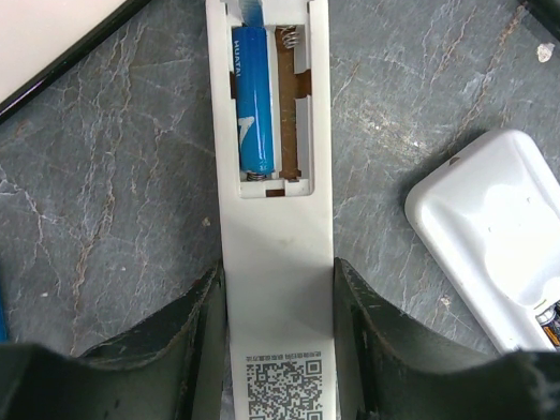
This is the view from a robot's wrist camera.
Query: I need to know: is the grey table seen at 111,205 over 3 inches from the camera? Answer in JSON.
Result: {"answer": true}
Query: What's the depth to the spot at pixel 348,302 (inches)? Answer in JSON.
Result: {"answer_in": 4.1}
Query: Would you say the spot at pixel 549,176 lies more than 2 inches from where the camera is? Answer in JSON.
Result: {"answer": true}
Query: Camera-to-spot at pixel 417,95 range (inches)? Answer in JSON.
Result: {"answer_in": 5.8}
